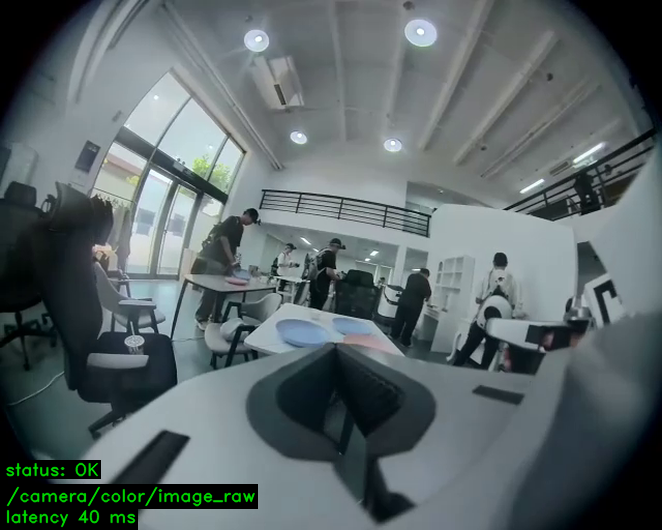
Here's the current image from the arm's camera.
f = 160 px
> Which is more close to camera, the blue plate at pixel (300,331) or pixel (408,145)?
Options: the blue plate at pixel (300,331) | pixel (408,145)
the blue plate at pixel (300,331)
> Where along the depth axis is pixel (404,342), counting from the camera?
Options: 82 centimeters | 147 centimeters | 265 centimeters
265 centimeters
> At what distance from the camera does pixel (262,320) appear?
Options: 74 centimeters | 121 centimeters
121 centimeters
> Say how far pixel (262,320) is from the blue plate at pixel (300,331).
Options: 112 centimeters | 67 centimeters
67 centimeters
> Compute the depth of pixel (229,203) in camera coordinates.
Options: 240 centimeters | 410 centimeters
410 centimeters
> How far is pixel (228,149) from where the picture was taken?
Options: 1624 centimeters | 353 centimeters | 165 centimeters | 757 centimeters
353 centimeters
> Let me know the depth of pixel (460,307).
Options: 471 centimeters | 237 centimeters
237 centimeters
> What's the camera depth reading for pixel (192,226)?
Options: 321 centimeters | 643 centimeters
321 centimeters
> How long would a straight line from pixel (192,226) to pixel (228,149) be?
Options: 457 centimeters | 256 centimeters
256 centimeters
